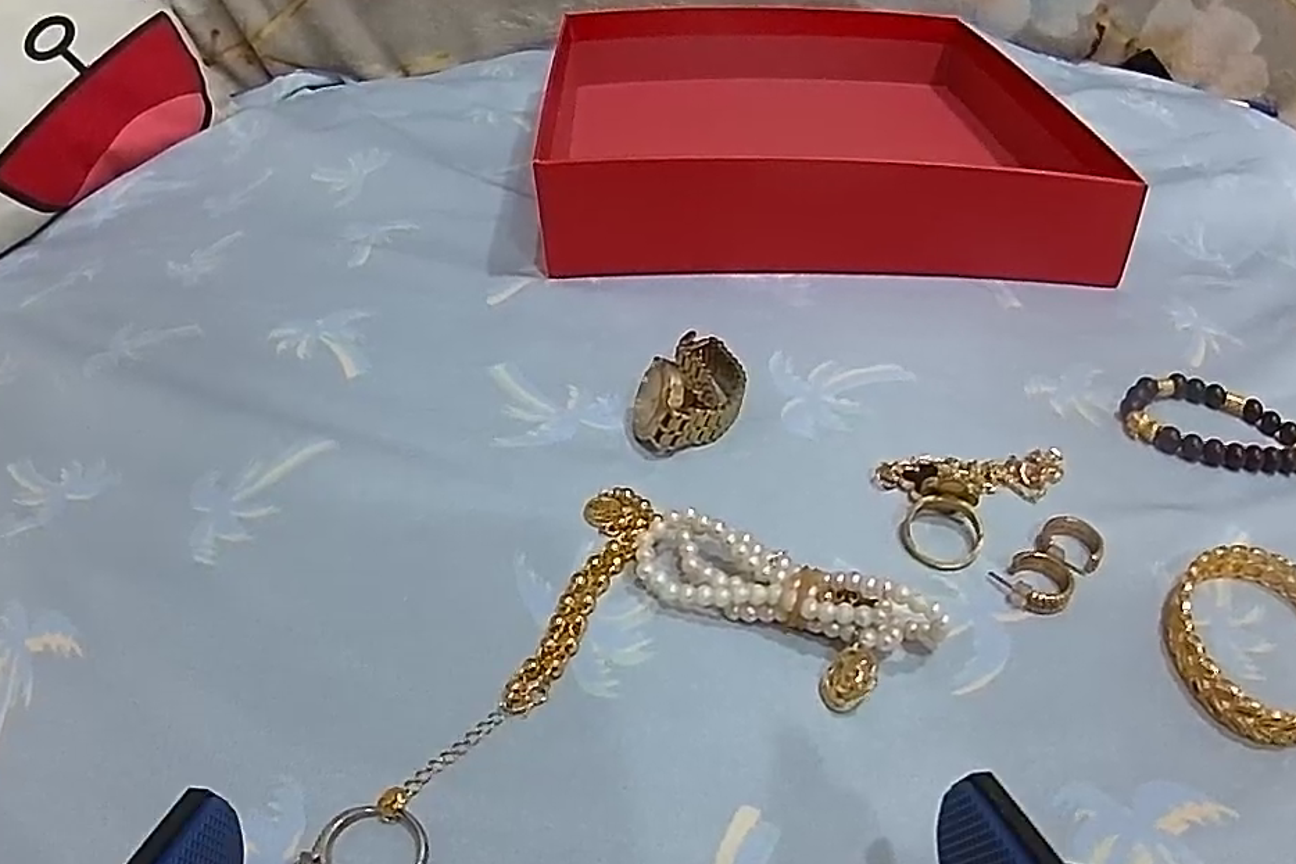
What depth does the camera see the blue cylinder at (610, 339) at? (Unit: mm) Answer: I can't tell, because I don't see any blue cylinder.
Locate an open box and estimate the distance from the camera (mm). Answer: (840, 228), 289 mm
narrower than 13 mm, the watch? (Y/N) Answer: N
